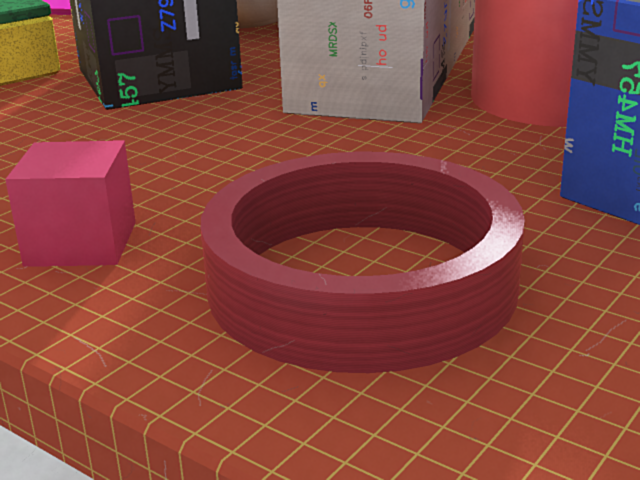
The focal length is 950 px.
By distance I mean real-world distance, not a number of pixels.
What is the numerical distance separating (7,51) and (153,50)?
0.282ft

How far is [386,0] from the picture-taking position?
0.39 meters

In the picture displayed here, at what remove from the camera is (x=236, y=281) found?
0.25 metres

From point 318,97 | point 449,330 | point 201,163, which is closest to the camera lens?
point 449,330

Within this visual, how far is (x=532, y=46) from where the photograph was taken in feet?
1.27

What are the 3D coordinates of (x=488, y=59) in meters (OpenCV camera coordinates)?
(0.073, -0.078, 0.408)

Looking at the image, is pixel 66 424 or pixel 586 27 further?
pixel 586 27

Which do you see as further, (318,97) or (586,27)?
(318,97)

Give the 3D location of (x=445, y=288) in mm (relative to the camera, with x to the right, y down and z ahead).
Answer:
(32, 12, 239)

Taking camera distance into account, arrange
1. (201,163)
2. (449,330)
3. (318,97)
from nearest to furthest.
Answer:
1. (449,330)
2. (201,163)
3. (318,97)

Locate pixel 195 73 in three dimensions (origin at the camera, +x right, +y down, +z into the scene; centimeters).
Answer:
(-5.8, -7.8, 44.4)

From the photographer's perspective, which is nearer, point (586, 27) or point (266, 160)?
point (586, 27)

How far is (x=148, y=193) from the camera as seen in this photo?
0.35 meters

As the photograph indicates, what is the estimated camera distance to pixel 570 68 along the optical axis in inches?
15.25

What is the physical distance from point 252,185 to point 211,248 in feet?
0.14

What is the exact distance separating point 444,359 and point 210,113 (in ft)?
0.71

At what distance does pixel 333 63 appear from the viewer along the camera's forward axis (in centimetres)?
40.6

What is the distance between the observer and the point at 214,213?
278 millimetres

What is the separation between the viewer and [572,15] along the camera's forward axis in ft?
1.24

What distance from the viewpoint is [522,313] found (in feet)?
0.88

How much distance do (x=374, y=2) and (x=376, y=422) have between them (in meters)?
0.21

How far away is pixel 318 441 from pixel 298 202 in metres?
0.11

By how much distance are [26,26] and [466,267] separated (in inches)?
12.19
